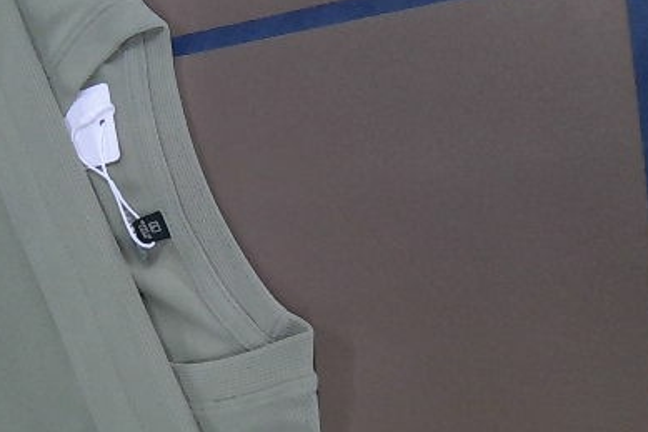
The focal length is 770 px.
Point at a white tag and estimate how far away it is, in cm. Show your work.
Position in the image: (90, 117)
Endpoints: (82, 92), (105, 162)
Span in pixels = √((105 - 82)² + (162 - 92)²) = 74 px
Physical span ≈ 3.7 cm
Distance = focal length × physical span / span in pixels = 770 × 3.7 / 74 = 38.5 cm
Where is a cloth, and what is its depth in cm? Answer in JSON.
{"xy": [30, 431], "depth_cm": 38.0}
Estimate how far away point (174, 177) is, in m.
0.36
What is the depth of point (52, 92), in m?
0.38
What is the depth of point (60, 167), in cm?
38.1
